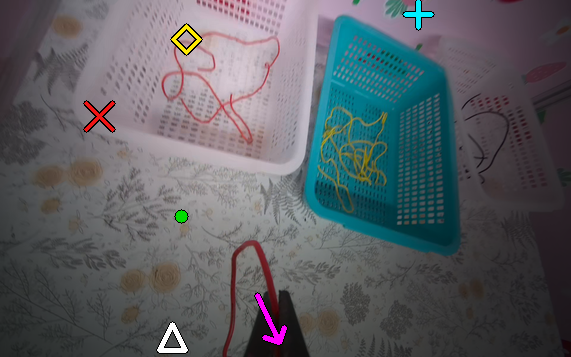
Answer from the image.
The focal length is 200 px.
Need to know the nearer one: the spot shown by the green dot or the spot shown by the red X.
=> The spot shown by the red X is nearer the lens.
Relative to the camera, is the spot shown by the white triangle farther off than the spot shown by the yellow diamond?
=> no
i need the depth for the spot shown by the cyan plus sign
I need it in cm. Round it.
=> Approximately 42 cm.
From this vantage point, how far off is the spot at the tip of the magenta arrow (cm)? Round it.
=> Roughly 6 cm.
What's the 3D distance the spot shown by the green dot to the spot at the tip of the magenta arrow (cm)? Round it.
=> Looks like 28 cm.
